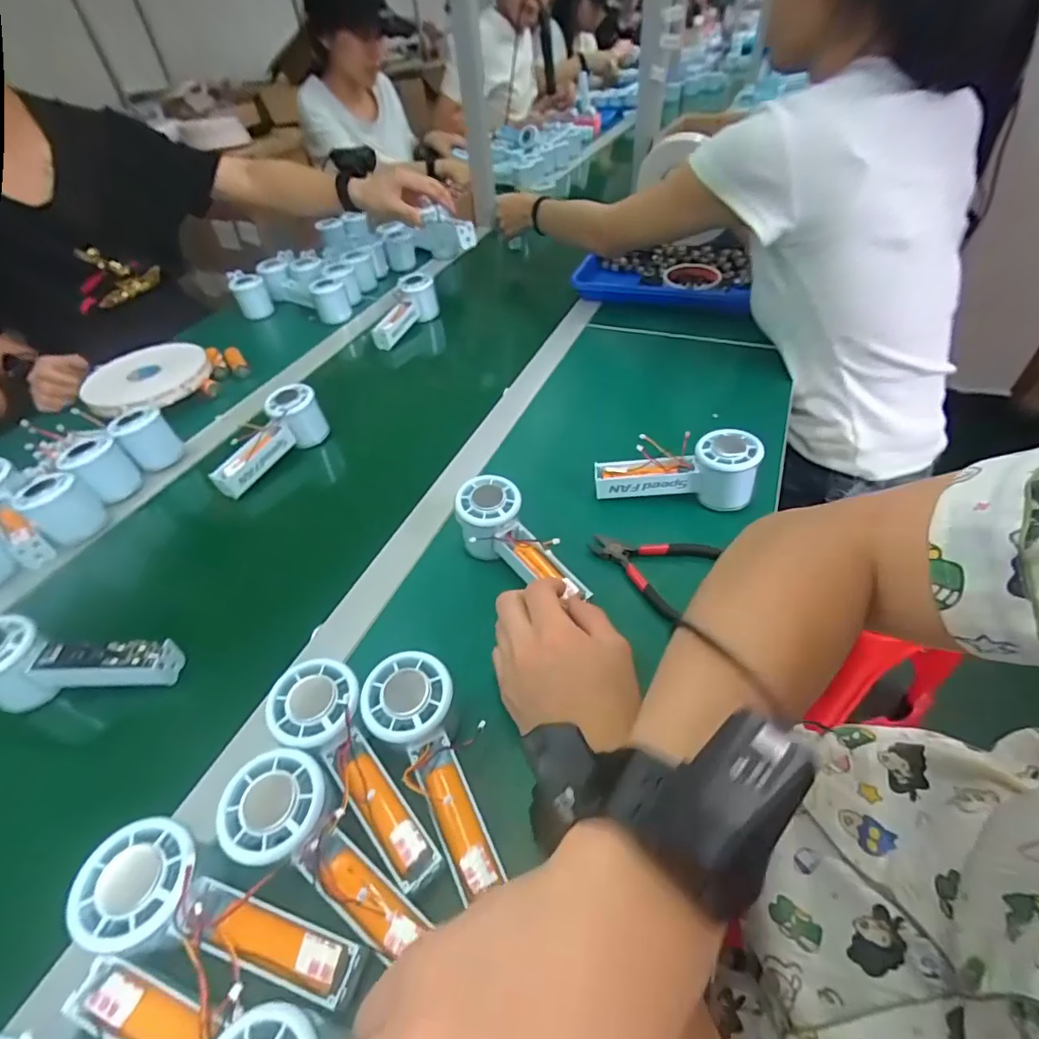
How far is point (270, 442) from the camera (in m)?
0.58
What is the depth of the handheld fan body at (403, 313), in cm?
82.8
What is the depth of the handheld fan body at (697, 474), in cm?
49.9
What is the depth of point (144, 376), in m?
0.71
